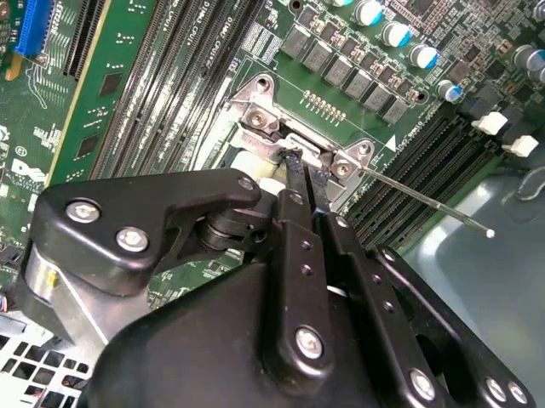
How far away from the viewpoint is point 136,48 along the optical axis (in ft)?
0.426

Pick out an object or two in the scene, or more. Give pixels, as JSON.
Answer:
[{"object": "thin wire locking lever", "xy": [426, 201]}]

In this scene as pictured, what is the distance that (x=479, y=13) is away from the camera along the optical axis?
0.129 meters

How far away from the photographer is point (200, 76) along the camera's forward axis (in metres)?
0.140

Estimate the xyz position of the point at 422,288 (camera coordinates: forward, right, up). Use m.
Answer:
(0.110, 0.049, -0.028)

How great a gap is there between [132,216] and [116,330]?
0.94 inches

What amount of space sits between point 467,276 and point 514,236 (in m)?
0.027

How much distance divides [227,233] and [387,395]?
0.209 feet

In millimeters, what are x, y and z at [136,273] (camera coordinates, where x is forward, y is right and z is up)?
(66, -26, -14)

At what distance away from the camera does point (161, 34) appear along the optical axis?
130 mm

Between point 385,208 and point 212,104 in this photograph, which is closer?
point 212,104

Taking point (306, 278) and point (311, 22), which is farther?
point (311, 22)

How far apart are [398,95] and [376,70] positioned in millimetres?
16

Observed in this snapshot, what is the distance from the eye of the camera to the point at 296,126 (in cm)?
14.8

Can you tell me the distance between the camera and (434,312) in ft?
0.328

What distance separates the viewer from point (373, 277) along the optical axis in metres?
0.095

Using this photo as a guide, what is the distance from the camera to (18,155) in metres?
0.161

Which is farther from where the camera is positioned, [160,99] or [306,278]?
[160,99]
